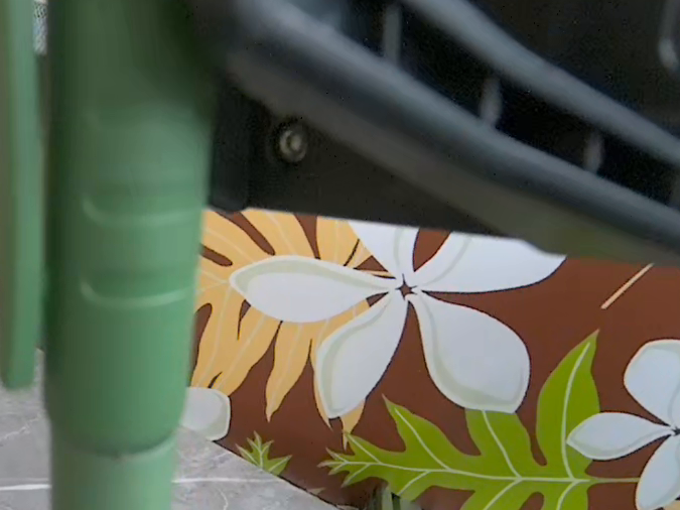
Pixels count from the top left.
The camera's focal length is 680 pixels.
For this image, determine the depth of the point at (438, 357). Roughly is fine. 661 millimeters
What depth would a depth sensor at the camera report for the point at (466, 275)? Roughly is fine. 639 millimeters
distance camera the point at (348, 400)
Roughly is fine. 675 millimeters
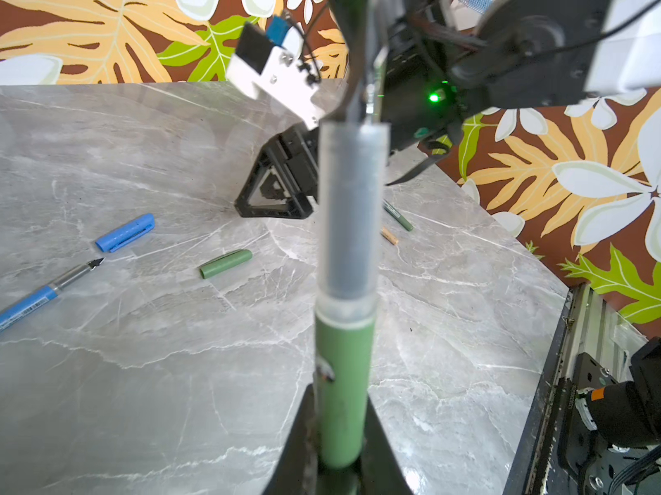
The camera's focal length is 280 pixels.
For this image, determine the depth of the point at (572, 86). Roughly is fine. 155 millimeters
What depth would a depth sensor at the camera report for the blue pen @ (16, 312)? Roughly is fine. 224 millimeters
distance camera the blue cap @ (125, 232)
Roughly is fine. 290 millimeters
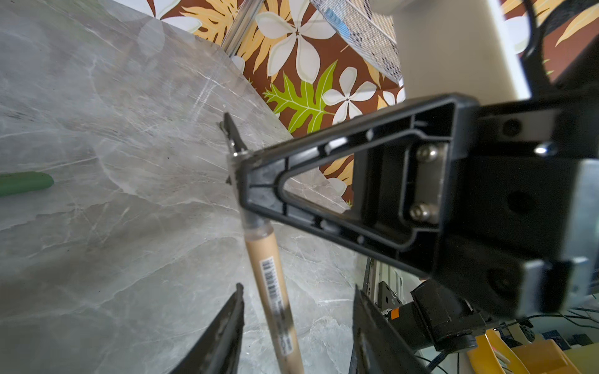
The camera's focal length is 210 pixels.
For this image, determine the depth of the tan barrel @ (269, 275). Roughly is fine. 82 millimeters
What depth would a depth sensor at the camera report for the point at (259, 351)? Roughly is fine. 217 millimeters
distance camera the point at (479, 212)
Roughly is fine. 74 millimeters
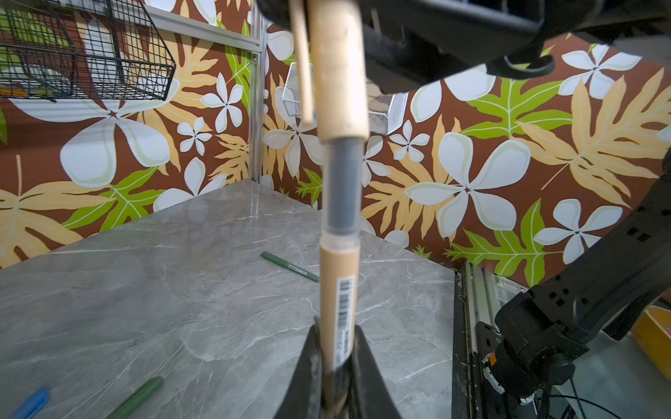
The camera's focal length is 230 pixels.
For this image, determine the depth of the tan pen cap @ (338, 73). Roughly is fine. 50 millimeters
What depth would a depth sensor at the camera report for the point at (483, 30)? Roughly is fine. 67 millimeters
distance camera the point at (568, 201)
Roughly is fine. 502 millimeters
